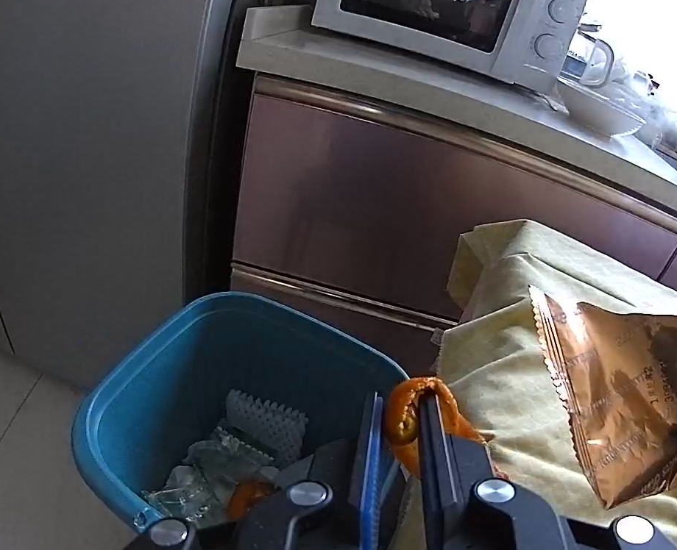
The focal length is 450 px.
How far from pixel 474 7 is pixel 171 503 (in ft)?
2.640

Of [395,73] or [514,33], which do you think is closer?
[395,73]

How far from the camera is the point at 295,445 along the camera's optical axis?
1.270ft

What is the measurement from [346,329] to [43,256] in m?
0.597

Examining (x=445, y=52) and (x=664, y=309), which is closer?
(x=664, y=309)

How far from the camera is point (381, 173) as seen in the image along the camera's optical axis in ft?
2.106

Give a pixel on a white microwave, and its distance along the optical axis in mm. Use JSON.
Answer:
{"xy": [451, 2], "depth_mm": 653}

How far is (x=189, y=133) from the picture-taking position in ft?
1.820

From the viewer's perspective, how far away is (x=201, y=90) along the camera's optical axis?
0.540 meters

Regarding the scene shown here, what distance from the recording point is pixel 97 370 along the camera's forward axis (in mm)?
880

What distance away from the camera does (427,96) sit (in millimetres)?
566

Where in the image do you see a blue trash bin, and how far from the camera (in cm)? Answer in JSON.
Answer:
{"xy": [149, 395], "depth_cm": 30.9}

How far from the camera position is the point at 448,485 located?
0.260 feet

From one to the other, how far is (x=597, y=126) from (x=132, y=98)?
74.7 centimetres

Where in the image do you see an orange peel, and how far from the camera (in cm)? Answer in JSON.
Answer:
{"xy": [408, 414], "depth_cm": 11.2}

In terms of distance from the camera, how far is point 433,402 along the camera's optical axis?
0.363 ft

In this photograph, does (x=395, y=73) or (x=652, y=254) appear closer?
(x=395, y=73)

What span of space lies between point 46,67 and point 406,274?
0.669 metres

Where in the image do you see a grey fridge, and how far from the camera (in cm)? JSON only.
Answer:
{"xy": [83, 57], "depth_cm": 50.6}

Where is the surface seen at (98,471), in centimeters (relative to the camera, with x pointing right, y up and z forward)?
(-13.8, -10.7, 21.0)

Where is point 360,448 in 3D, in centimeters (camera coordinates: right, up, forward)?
(0.4, -3.9, 9.7)
